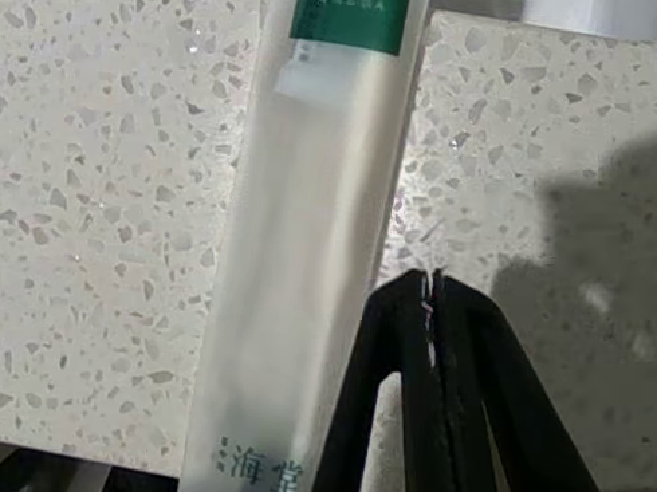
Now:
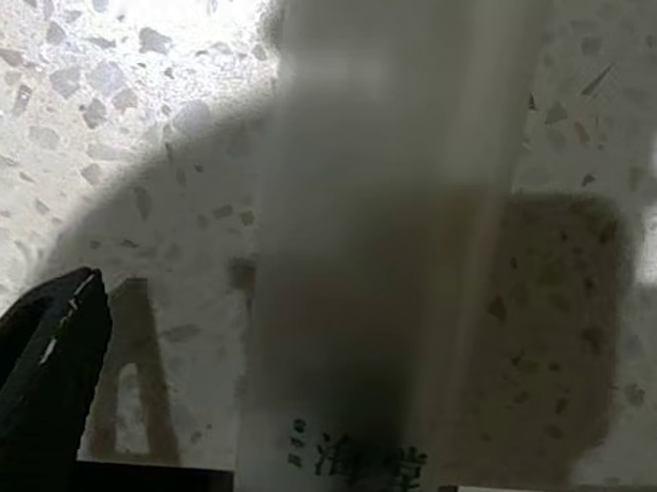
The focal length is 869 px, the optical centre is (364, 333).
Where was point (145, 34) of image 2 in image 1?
[159, 190]
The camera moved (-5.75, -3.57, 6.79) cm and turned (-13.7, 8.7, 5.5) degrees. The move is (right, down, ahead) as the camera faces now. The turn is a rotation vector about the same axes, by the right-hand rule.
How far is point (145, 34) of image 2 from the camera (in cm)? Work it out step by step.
Match in image 1: (159, 190)
Lens distortion: small
Corrected for the turn = (159, 190) rotated by (13.7, -8.7, -5.5) degrees = (-33, -20)
Parallax in x = -33 - 145 = -178 px
Pixels from centre = -33 - 364 = -397 px
Depth = (focal length * move right - pixels from centre * move ahead) / parallax = (869 * (-5.75) - (-397) * 6.79) / (-178) = (-4996.75 - (-2695.63)) / (-178) = -2301.12 / (-178) = 12.9 cm
